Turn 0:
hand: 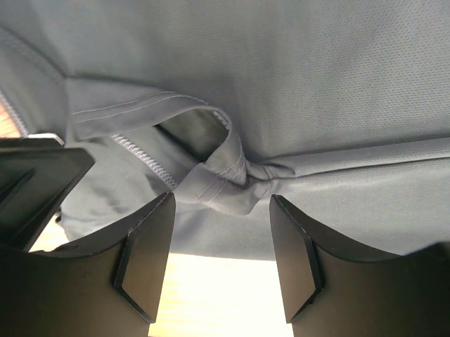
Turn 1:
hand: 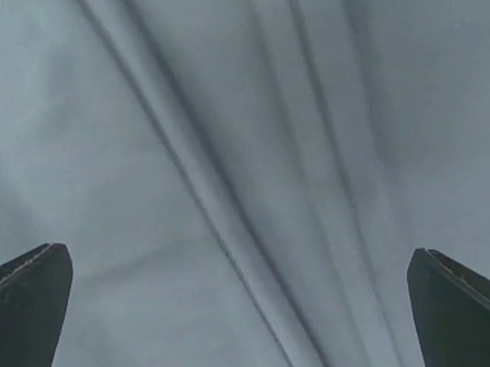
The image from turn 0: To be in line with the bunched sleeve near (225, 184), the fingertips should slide 2mm to the right.
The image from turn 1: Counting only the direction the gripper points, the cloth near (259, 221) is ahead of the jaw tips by 50mm.
